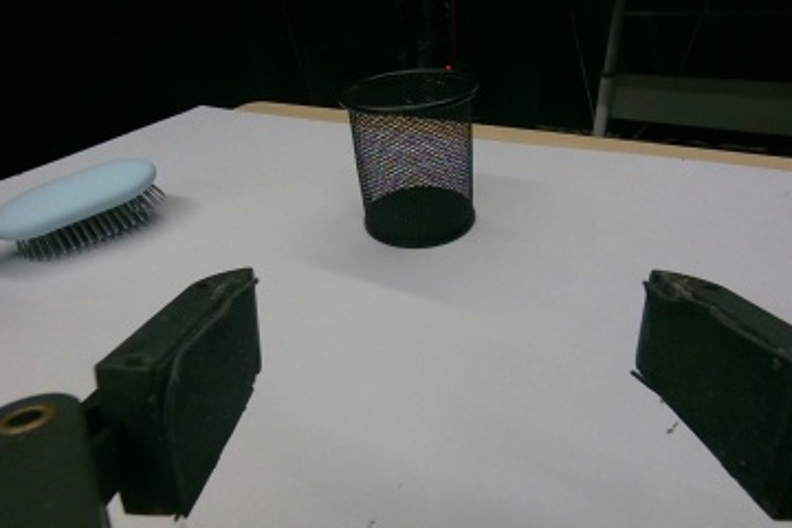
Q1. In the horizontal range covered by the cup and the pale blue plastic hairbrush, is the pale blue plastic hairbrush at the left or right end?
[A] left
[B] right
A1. A

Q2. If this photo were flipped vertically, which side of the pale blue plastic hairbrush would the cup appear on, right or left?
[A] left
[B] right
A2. B

